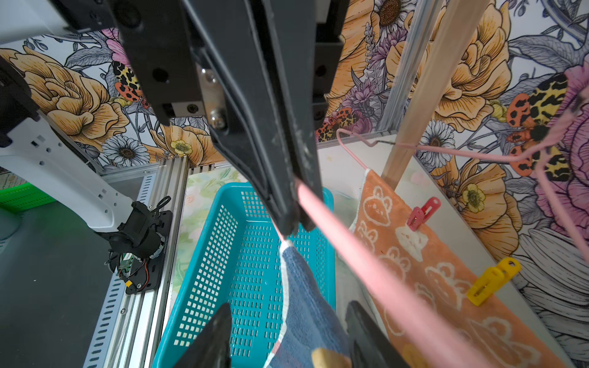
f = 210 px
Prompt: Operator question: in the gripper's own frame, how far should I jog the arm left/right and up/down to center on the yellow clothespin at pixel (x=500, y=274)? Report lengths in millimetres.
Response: right by 180 and down by 49

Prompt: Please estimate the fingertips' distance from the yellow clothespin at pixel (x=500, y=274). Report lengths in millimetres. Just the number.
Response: 199

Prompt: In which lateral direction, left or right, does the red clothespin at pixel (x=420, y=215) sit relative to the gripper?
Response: right

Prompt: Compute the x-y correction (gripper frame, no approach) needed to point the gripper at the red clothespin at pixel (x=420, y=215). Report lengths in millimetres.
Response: right by 148 and down by 39

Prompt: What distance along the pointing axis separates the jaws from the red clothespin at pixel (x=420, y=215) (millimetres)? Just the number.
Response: 137

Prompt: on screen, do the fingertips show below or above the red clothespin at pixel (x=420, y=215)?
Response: below

